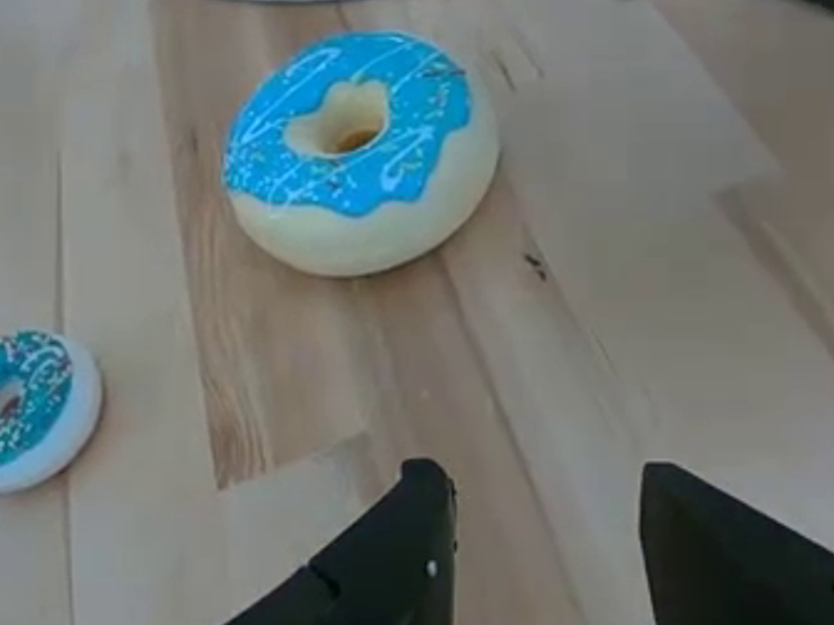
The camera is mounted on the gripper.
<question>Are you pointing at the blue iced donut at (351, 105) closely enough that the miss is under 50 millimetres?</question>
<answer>No.</answer>
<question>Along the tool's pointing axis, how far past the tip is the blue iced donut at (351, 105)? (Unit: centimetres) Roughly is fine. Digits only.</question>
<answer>16</answer>
